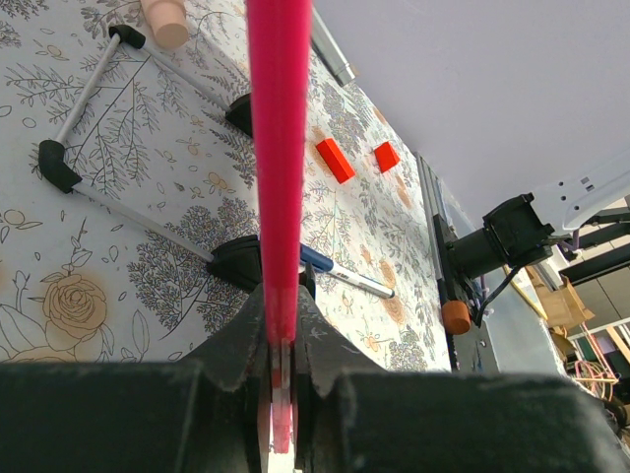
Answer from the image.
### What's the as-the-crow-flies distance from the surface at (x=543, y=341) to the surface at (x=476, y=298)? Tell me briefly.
About 441 millimetres.

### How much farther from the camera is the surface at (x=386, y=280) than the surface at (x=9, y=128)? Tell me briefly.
Something like 254 millimetres.

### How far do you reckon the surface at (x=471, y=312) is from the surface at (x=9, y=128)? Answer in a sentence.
I get 546 millimetres.

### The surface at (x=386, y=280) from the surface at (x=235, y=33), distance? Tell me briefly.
approx 304 millimetres

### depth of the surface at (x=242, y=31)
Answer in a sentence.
That's 460 millimetres.

